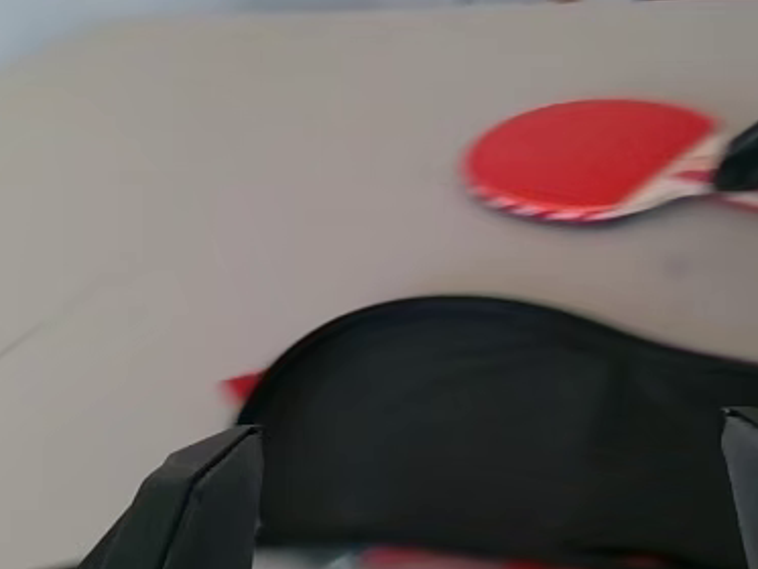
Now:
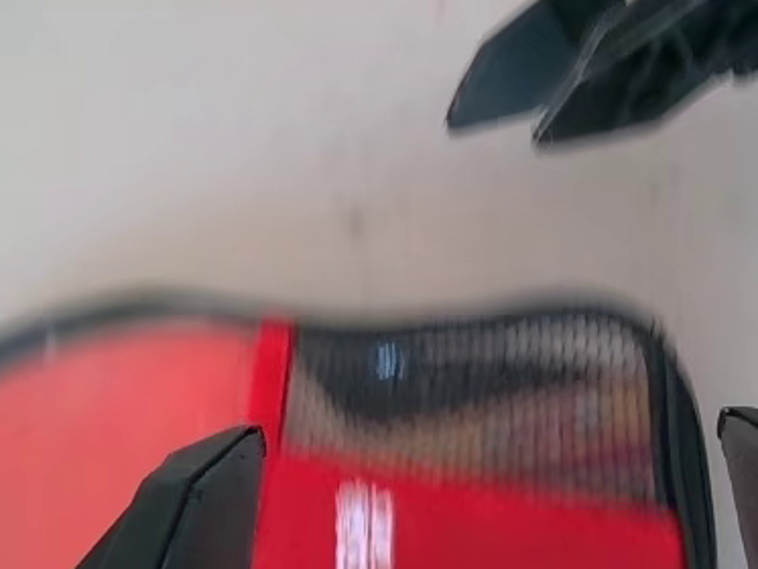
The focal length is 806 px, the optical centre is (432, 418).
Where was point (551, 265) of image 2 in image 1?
out of view
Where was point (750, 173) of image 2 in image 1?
out of view
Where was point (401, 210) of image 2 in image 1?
[700, 274]
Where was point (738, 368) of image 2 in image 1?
out of view
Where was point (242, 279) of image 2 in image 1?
[572, 302]
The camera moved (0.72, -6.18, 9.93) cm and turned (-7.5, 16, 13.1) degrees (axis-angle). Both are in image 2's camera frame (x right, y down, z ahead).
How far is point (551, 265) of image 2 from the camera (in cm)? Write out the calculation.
In image 1: out of view, so can't triangulate
Depth by eye ≈ 28.4 cm
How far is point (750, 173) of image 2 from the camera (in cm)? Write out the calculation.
In image 1: out of view, so can't triangulate
Depth by eye ≈ 30.4 cm
